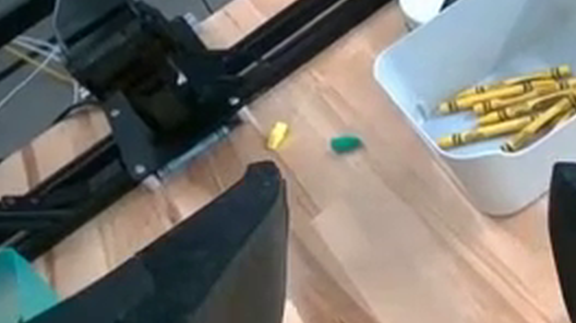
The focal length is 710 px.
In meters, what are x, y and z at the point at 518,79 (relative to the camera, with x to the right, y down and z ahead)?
(0.183, -0.064, 0.541)

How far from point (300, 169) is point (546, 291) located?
0.779 feet

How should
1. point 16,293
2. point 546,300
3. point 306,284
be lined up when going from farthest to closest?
1. point 16,293
2. point 306,284
3. point 546,300

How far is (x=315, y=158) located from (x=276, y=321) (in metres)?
0.511

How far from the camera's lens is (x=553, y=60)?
0.544 metres

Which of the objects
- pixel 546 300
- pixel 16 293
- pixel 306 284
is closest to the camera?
pixel 546 300

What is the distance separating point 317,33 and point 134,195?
0.760ft

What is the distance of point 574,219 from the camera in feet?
0.305

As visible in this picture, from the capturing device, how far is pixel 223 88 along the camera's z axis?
67.7cm

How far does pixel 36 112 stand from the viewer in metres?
2.606

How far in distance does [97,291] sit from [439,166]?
489 mm

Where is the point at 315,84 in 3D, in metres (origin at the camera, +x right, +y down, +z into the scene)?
(0.028, -0.074, 0.668)

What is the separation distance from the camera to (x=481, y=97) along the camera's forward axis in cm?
54.1

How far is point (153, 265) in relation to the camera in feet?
0.242

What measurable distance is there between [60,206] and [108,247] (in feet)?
0.217

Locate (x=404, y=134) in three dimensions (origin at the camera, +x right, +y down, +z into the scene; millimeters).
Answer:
(97, -23, 577)

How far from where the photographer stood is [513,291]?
45.0cm

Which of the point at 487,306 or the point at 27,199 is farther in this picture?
the point at 27,199

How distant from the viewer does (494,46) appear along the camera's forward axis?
554 mm

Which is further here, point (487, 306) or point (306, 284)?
point (306, 284)

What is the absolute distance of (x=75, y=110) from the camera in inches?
32.75

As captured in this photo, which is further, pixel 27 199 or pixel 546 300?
pixel 27 199

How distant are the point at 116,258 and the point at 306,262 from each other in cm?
19.0
